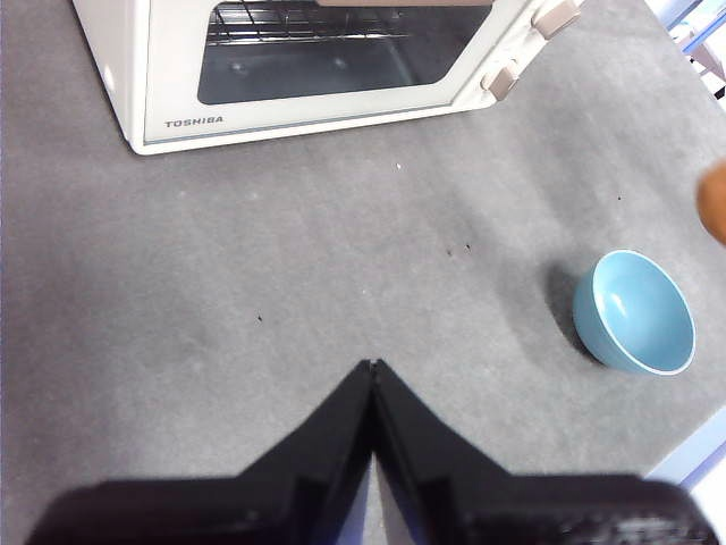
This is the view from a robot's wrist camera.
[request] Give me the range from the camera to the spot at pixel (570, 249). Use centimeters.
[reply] About 54.8 cm.
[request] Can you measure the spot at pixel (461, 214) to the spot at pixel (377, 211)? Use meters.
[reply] About 0.092 m.
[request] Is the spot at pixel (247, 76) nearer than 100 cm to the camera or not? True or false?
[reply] True.
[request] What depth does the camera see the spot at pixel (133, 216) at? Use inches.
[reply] About 14.7 in.
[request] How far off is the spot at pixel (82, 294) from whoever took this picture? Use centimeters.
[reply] About 34.0 cm.
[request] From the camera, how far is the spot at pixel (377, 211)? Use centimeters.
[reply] About 46.4 cm.
